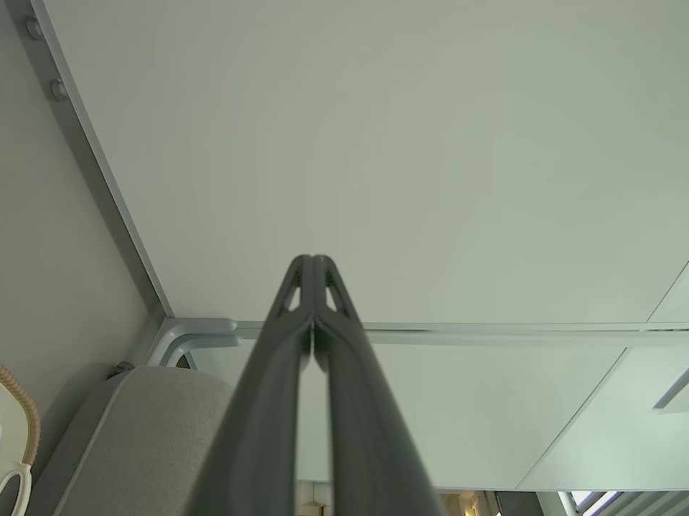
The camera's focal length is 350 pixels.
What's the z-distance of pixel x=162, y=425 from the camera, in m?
~0.545 meters
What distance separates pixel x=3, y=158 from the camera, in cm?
~45.1 centimeters
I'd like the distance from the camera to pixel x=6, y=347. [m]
~0.464 meters
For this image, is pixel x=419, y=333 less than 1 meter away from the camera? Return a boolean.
true
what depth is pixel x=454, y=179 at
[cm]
~59.9 centimeters
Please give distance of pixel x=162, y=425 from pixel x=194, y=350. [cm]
~36.6 centimeters
